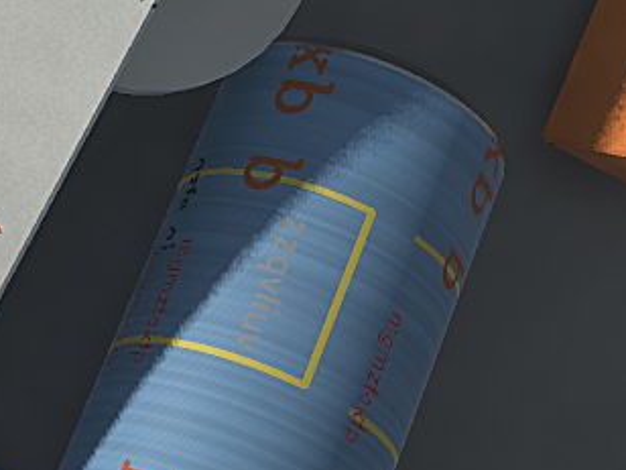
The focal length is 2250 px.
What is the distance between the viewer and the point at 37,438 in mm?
531

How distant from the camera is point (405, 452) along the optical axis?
53.8 cm

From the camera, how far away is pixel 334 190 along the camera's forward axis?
0.47m

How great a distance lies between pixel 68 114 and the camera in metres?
0.43

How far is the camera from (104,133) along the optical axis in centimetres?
53.5

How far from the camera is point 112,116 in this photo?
0.54 meters
